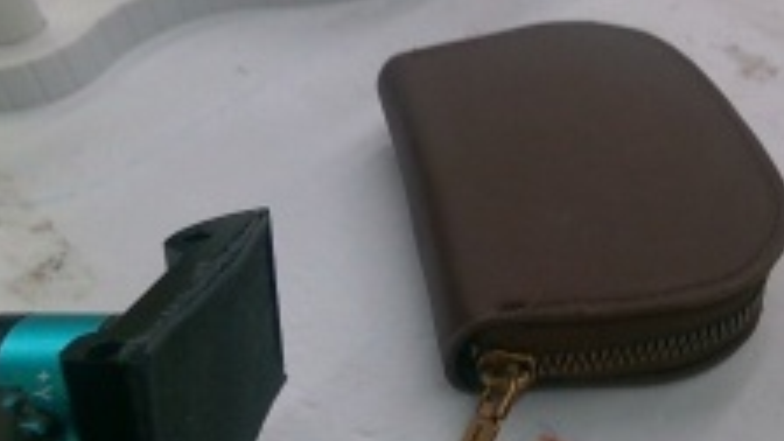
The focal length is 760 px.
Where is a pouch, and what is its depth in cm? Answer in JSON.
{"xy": [603, 211], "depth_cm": 17.2}
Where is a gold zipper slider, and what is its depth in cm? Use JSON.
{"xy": [509, 372], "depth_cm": 15.6}
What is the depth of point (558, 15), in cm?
28.6
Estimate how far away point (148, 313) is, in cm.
7.5
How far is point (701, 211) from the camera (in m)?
0.172
